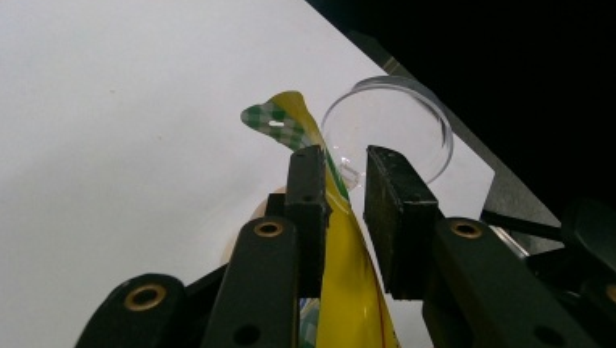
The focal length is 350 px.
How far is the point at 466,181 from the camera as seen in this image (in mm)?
445

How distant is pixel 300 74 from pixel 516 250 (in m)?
1.287

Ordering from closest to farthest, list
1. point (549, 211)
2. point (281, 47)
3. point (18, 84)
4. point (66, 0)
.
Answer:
point (18, 84), point (66, 0), point (281, 47), point (549, 211)

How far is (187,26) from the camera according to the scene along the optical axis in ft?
1.207

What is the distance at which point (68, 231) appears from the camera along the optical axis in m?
0.249

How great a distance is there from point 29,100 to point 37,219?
0.100 meters

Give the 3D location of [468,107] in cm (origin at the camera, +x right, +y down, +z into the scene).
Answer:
(48.8, -20.4, 105.5)

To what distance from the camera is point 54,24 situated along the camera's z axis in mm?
307

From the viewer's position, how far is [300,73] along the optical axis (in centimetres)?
40.6

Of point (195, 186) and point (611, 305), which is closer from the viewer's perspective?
point (611, 305)

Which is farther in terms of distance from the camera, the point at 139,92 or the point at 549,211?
the point at 549,211

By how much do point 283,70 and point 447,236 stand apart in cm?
35.6

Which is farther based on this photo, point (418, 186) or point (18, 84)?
point (18, 84)

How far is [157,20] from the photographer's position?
0.355m

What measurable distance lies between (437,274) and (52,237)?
0.268m

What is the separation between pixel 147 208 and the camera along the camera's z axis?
0.909 feet

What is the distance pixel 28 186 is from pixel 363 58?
1.267 ft

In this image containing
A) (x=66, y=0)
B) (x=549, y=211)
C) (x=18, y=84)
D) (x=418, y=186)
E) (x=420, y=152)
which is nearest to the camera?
(x=418, y=186)

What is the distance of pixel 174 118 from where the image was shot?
319 mm

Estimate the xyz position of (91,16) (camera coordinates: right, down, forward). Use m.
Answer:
(-0.205, -0.149, 0.326)

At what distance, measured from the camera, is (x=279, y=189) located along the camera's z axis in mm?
332

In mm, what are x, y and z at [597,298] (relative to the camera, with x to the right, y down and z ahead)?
(50, 21, 60)

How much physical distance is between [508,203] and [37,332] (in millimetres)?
1606
